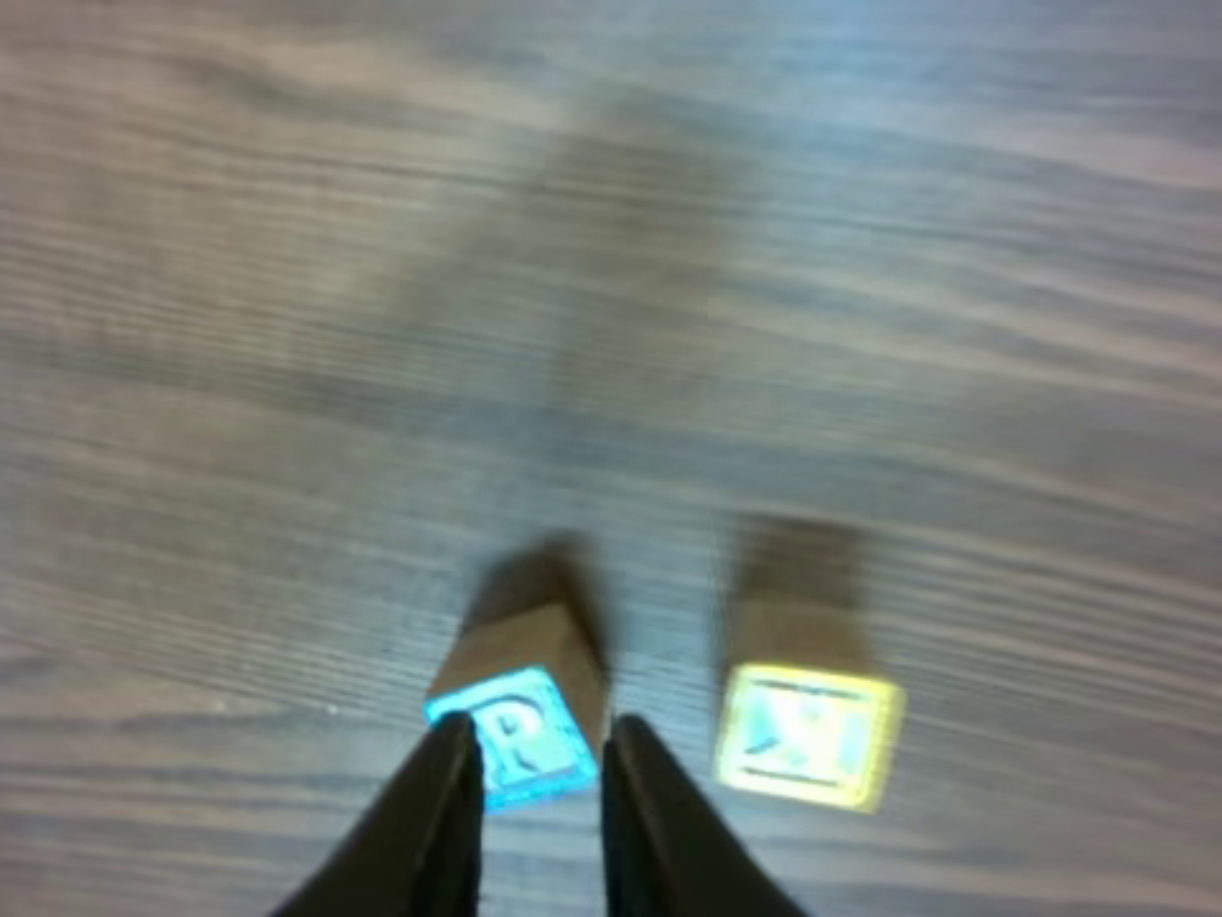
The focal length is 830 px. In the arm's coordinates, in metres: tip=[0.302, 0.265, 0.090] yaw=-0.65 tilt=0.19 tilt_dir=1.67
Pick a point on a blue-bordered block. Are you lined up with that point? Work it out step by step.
Blue-bordered block: at (535, 750)
Where the gripper would land: (596, 487)
Gap right in the picture ≈ -0.008 m
Gap up in the picture ≈ -0.045 m
Picture right, in the arm's axes = (cos(yaw), sin(yaw)) = (cos(-0.65), sin(-0.65)) = (0.796, -0.605)
Picture up, in the arm's axes = (-sin(yaw), cos(yaw)) = (0.605, 0.796)
Move = gap right * picture right + gap up * picture up = -0.008 * (0.796, -0.605) + (-0.045) * (0.605, 0.796) = (-0.034, -0.031) m
Goal = tip + move = (0.302, 0.265) + (-0.034, -0.031) = (0.268, 0.234) m
Length of the move = sqrt((-0.034)^2 + (-0.031)^2) = 0.046 m
Lined up (within 0.02 m)? 0.046 >= 0.02, so no
